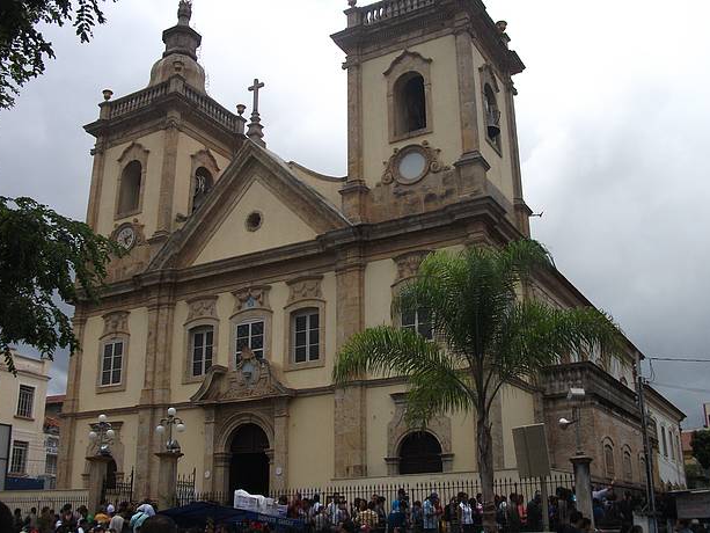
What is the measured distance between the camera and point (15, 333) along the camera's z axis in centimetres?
1226

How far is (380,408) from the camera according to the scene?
77.7ft

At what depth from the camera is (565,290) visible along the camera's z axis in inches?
1209

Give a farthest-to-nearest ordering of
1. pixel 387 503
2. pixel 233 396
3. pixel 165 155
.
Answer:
1. pixel 165 155
2. pixel 233 396
3. pixel 387 503

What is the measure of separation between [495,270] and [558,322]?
1.54m

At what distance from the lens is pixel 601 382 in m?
25.0

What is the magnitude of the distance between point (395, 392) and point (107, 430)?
374 inches

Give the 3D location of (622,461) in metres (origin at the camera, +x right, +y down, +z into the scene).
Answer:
(8.16, 5.95, 25.82)

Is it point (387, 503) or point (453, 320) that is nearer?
point (453, 320)

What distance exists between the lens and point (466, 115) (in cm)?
2528

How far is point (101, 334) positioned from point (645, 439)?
1850 centimetres

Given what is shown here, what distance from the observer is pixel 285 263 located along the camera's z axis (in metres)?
26.8

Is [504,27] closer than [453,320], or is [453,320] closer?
[453,320]

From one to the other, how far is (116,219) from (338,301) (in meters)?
11.2

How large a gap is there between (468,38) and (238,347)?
12.0 metres

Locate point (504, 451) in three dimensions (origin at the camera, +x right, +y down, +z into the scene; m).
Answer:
(3.88, 4.79, 22.00)

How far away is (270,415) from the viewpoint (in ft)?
83.2

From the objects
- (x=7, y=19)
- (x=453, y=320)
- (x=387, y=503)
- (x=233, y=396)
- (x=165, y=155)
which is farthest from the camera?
(x=165, y=155)

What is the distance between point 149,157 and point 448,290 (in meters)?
18.8

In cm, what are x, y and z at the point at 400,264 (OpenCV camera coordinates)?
(132, -5, 2471)

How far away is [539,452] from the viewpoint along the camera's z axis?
479 inches

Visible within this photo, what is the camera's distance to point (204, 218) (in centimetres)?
2905
